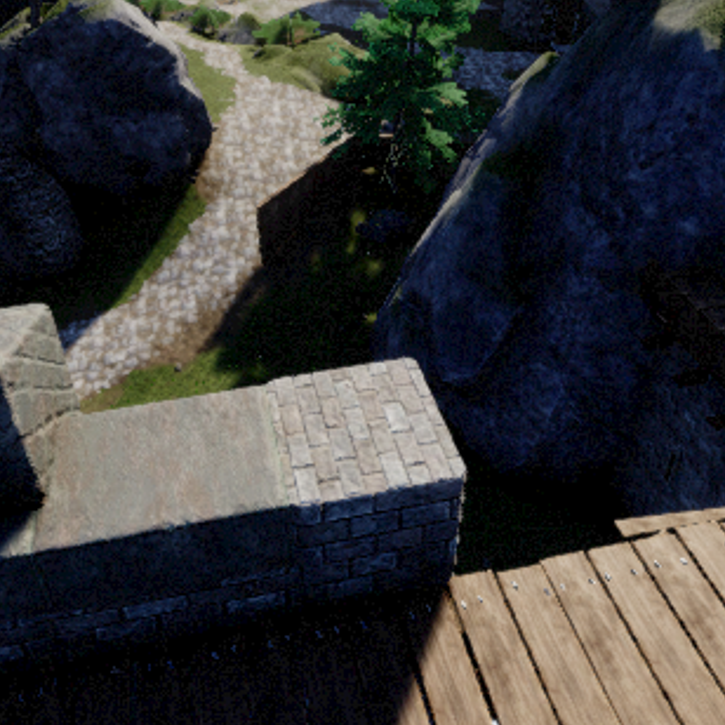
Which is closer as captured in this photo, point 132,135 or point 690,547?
point 690,547

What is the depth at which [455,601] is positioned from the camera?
16.2 ft

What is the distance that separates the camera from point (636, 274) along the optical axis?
15054mm

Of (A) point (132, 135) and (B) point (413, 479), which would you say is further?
(A) point (132, 135)

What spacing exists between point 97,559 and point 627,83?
48.1ft

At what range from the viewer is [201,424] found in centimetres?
458

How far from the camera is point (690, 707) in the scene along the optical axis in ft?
14.9

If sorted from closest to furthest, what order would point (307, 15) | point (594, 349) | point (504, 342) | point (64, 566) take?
point (64, 566) < point (594, 349) < point (504, 342) < point (307, 15)

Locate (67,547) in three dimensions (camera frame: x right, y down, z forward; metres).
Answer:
(-1.53, 0.92, 3.97)

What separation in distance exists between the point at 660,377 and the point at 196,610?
497 inches

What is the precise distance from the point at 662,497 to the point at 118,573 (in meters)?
14.0

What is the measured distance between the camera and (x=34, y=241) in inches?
919

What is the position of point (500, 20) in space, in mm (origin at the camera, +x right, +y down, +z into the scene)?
(8050, -20259, 42321)

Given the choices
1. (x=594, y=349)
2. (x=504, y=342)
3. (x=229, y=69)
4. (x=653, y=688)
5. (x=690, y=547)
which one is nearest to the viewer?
(x=653, y=688)

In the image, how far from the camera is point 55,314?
22.7m

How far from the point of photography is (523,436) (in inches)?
695

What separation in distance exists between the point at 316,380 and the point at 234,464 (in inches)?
33.1

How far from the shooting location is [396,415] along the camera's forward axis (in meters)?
4.69

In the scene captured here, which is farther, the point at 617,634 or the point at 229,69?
the point at 229,69

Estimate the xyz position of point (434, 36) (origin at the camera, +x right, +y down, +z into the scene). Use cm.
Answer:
(223, -1029, 2250)

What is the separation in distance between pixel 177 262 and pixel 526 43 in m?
25.9

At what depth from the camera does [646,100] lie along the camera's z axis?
1461 centimetres

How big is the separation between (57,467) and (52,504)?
26 centimetres
